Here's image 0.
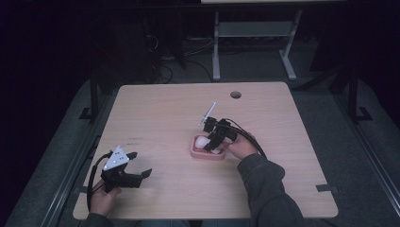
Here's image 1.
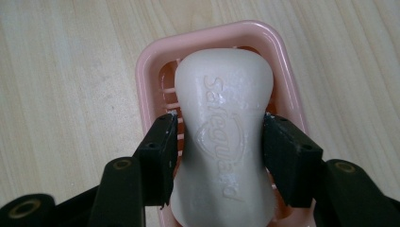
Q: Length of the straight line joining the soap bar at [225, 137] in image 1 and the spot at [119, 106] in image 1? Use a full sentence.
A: A straight line from the soap bar at [225, 137] in image 1 to the spot at [119, 106] in image 1 would be 9.4 centimeters long.
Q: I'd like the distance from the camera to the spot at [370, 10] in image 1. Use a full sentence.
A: The camera is separated from the spot at [370, 10] in image 1 by 14.0 centimeters.
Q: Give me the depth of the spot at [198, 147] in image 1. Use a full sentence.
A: Along the camera's viewing axis, the spot at [198, 147] in image 1 is 8.1 centimeters out.
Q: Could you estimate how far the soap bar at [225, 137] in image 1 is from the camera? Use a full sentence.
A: From the lens, the soap bar at [225, 137] in image 1 is about 8.0 centimeters away.
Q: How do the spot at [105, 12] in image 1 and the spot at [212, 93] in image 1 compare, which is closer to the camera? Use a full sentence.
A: Looking at the spot at [105, 12] in image 1 and the spot at [212, 93] in image 1, the camera sits closer to the spot at [212, 93] in image 1.
